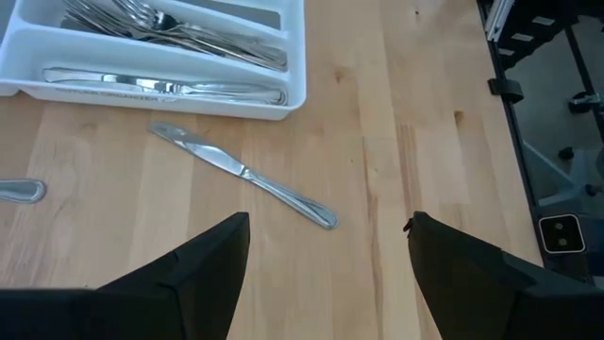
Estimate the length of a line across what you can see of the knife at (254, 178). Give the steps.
Physical size: about 21.6 cm
Opposite edges: (154, 122), (337, 224)
Size in the image = sqrt((337 - 154)^2 + (224 - 122)^2) = 210 px
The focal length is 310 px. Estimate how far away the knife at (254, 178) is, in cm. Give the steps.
Distance = focal length * physical size / size in the image = 310 * 21.6 / 210 = 31.9 cm
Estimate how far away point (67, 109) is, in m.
0.294
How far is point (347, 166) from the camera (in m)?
0.350
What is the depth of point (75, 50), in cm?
28.2
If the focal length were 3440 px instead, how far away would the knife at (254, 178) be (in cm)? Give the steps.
Distance = focal length * physical size / size in the image = 3440 * 21.6 / 210 = 353.8 cm
